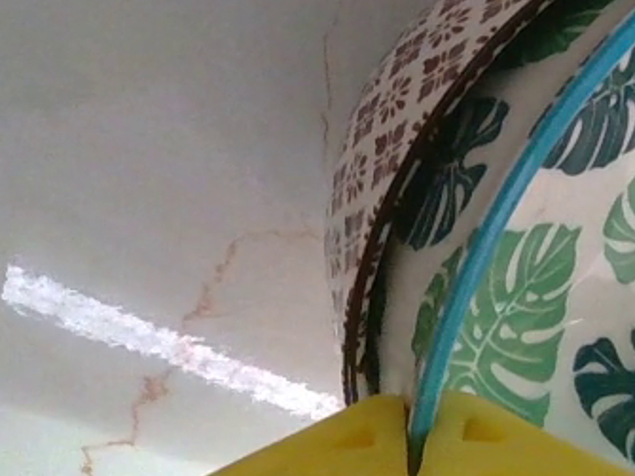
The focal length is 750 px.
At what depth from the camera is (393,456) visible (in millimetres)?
77

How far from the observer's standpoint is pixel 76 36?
0.435 ft

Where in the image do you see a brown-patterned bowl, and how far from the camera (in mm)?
(423, 86), 97 mm

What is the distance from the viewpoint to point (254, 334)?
178 mm

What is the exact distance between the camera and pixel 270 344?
0.595ft

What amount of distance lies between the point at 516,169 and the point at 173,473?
0.145 m

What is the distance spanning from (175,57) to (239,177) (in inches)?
1.13

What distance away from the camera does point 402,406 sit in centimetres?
8.9

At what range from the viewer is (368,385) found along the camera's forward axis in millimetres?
95

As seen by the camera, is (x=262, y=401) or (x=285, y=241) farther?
(x=262, y=401)

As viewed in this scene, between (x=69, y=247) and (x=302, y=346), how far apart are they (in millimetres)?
60

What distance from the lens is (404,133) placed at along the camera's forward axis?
9.4 centimetres

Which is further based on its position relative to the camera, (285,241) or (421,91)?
(285,241)

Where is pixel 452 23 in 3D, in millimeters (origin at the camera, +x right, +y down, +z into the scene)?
(19, -30, 102)

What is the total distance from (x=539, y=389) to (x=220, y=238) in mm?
74

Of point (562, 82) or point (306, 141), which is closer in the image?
point (562, 82)

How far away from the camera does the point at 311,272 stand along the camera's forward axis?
17.5cm

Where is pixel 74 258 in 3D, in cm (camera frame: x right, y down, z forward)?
(-4.7, 0.4, 15.5)
